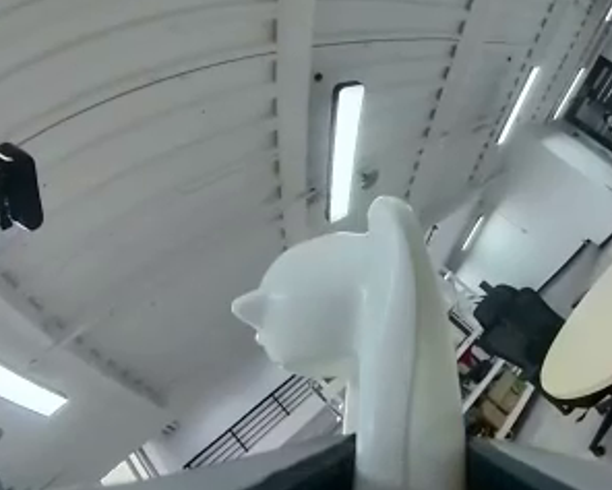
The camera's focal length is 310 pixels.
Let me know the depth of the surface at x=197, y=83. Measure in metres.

Estimated at 1.552 metres.

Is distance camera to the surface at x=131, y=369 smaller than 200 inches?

yes

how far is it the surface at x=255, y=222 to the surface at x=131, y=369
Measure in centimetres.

Close to 151.6 centimetres.

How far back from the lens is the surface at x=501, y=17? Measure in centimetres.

Maybe 238.6 centimetres.

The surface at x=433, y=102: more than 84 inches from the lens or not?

yes

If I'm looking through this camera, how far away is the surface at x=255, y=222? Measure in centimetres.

The depth is 243.9 centimetres.

